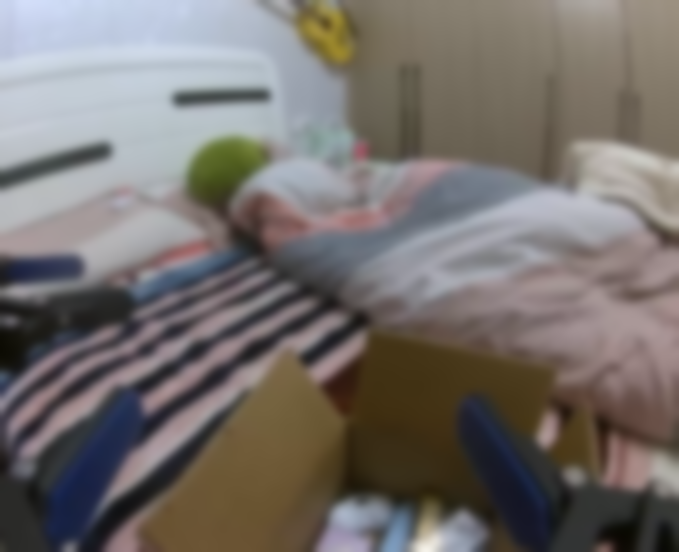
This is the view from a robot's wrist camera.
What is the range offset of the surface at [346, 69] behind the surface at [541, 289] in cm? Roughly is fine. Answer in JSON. {"answer_cm": 171}
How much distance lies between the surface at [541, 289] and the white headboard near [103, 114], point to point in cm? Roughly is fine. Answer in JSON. {"answer_cm": 122}
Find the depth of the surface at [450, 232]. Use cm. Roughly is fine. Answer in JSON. {"answer_cm": 54}
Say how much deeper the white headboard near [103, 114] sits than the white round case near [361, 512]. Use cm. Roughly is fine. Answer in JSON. {"answer_cm": 66}
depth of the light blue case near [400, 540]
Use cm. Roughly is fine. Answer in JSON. {"answer_cm": 23}
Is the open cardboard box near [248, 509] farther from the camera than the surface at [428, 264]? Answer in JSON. {"answer": false}
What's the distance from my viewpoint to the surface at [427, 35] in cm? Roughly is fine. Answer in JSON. {"answer_cm": 179}
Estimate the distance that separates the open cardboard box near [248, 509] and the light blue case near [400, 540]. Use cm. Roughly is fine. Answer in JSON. {"answer_cm": 14}
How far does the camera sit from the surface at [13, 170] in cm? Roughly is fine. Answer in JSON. {"answer_cm": 71}
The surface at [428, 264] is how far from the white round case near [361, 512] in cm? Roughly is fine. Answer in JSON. {"answer_cm": 35}
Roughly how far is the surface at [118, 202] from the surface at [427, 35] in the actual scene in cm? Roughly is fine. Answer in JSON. {"answer_cm": 186}
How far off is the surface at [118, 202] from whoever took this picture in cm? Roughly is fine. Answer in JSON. {"answer_cm": 87}
